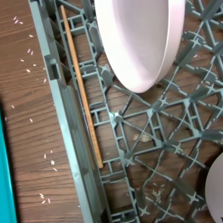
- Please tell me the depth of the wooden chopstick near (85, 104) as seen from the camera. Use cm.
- approx. 33.6cm
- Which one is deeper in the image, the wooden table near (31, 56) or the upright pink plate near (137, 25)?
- the wooden table
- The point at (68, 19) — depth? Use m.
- approx. 0.354m
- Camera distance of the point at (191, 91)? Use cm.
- approx. 34.9cm
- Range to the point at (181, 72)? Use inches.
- approx. 13.9in
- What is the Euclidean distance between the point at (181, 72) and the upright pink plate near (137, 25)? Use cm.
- approx. 11.3cm
